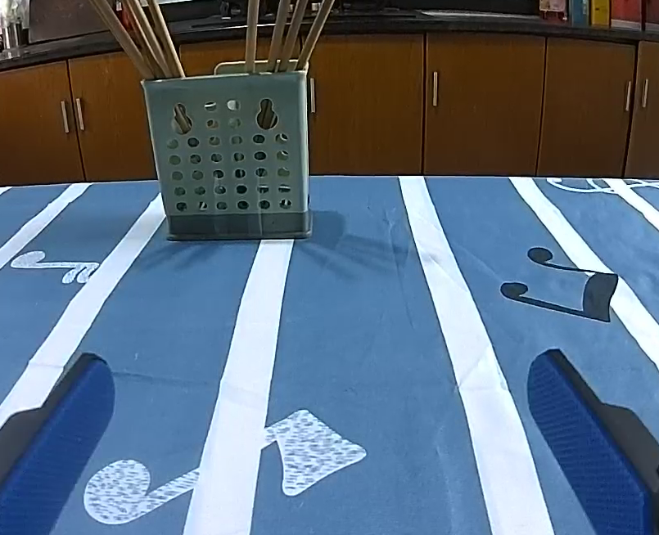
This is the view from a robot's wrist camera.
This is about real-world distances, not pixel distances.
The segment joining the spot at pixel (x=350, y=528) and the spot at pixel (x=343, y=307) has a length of 6.6 in.
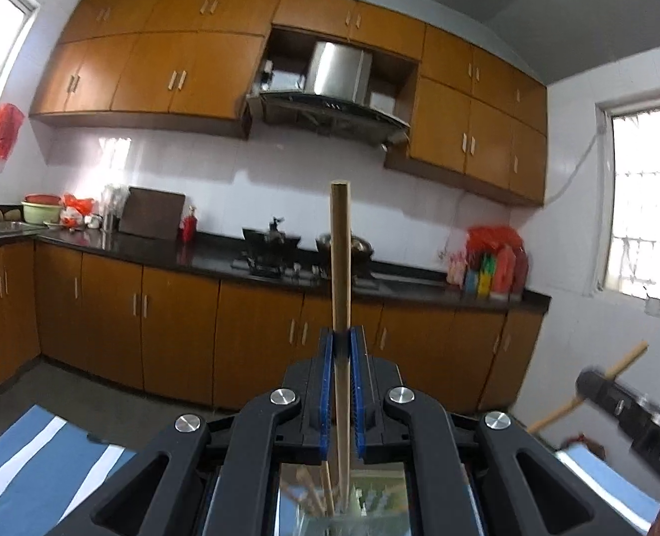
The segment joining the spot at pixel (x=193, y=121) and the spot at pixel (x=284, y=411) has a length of 69.4 in.
